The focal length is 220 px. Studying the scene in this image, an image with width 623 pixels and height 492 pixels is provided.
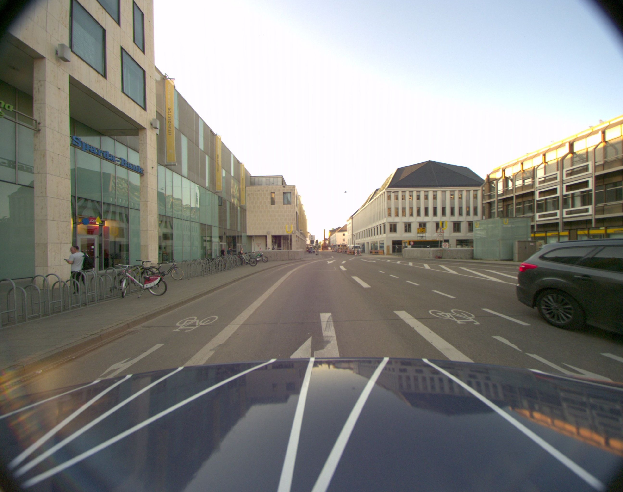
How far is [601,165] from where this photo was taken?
68.1 ft

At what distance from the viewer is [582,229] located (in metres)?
22.7

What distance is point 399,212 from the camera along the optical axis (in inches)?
1715

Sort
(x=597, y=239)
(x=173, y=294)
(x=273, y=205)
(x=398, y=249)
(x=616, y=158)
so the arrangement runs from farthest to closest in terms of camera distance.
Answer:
(x=273, y=205), (x=398, y=249), (x=597, y=239), (x=616, y=158), (x=173, y=294)

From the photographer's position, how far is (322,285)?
30.3ft

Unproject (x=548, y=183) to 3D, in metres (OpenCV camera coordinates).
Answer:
(26.24, -7.22, 24.40)

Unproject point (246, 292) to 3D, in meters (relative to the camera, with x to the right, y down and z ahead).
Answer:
(-2.55, 1.69, 8.40)

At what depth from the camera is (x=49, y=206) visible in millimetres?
8614

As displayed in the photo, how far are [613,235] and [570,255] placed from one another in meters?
29.3

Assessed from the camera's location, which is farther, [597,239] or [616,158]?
[597,239]

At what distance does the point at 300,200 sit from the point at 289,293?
42.9m

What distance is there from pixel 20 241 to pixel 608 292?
62.8 feet

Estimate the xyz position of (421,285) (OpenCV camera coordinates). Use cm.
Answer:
(424, 143, 855)

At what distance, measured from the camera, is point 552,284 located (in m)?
3.75

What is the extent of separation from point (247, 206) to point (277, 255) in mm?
21540

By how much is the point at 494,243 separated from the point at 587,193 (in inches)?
442

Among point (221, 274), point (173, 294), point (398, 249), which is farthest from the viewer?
point (398, 249)

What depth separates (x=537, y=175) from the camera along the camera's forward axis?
30313mm

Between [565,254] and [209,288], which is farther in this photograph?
[209,288]

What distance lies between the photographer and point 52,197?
8750mm

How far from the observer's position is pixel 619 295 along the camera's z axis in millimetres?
2877

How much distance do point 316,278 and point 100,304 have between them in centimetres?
817

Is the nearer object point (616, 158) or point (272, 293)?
point (272, 293)
